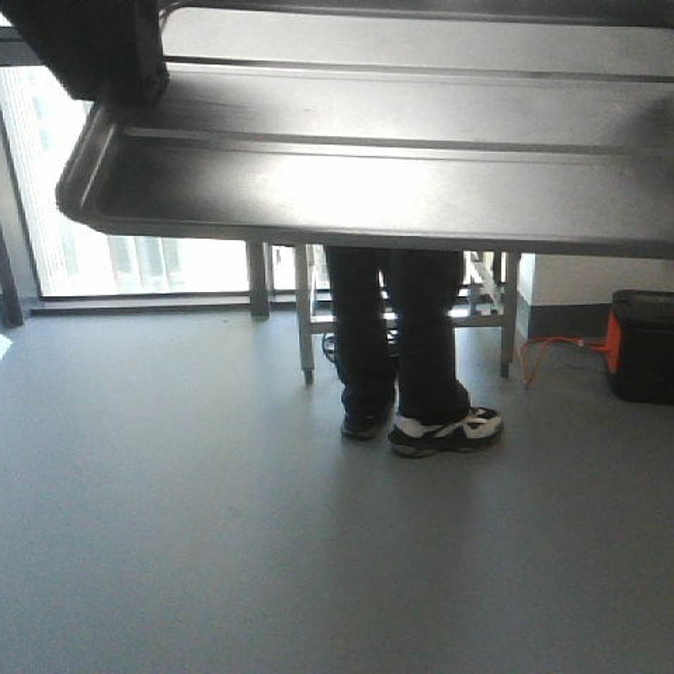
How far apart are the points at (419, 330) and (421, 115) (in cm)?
133.2
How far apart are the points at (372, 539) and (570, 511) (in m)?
0.43
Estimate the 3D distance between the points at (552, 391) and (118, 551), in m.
1.21
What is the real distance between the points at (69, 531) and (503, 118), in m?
1.48
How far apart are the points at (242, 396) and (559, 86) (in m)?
1.78
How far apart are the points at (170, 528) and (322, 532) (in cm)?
32.8
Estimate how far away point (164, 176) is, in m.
0.24
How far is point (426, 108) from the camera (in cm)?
26.2
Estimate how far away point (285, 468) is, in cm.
166.7
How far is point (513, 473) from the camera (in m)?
1.62
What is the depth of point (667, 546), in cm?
137.7
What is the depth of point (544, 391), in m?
1.97
